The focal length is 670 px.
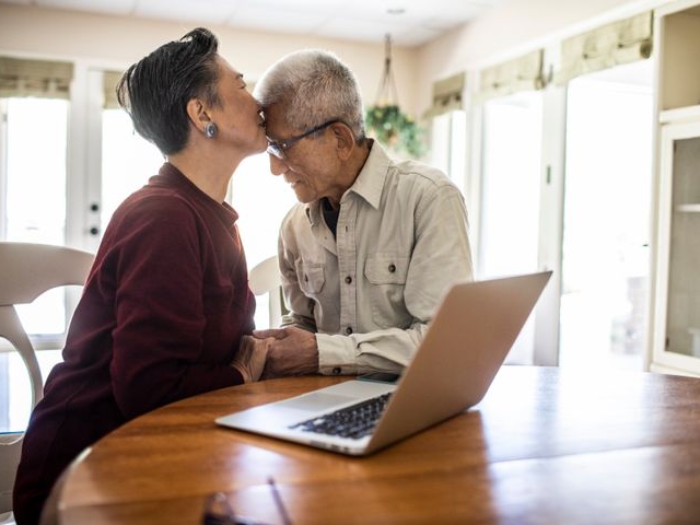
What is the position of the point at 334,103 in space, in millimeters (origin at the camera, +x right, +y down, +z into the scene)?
(-37, -374, 1585)

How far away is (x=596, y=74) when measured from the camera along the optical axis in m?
4.01

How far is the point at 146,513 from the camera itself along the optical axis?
65 cm

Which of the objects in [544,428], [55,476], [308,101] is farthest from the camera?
[308,101]

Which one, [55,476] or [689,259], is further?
[689,259]

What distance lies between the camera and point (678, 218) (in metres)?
3.21

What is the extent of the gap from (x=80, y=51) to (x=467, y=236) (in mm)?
4634

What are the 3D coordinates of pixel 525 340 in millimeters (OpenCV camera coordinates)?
(1257, 560, 4810)

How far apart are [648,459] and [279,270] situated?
1260 millimetres

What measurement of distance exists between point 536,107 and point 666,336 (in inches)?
76.6

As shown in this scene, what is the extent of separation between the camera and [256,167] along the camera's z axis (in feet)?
18.8

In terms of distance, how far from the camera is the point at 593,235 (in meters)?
4.08

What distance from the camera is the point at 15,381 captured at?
15.5 feet

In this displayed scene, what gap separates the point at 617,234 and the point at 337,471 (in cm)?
350

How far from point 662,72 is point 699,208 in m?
0.73

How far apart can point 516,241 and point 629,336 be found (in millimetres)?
1163

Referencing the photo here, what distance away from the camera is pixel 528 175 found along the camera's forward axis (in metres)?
4.63

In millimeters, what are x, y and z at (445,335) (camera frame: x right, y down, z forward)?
(115, 87, 808)

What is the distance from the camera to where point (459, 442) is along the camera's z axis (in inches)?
34.9

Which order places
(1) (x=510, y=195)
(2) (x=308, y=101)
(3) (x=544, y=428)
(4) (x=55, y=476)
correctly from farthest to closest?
1. (1) (x=510, y=195)
2. (2) (x=308, y=101)
3. (4) (x=55, y=476)
4. (3) (x=544, y=428)

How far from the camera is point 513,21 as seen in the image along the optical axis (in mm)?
4699

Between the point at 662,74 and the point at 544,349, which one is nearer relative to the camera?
the point at 662,74

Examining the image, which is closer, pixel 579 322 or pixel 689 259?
pixel 689 259
